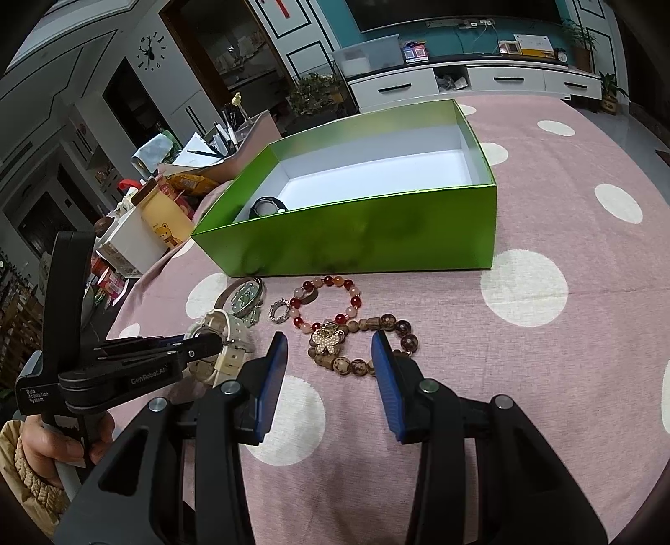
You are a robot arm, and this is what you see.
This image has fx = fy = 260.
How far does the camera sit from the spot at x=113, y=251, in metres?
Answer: 0.381 metres.
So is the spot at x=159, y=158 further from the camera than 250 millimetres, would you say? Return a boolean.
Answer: True
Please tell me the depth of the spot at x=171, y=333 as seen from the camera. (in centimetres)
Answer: 27.1 centimetres.
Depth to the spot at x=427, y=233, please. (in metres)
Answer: 0.159 metres.
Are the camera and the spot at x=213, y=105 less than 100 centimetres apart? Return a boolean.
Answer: False
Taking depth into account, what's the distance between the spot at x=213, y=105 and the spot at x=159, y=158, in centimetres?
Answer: 216.3 centimetres.
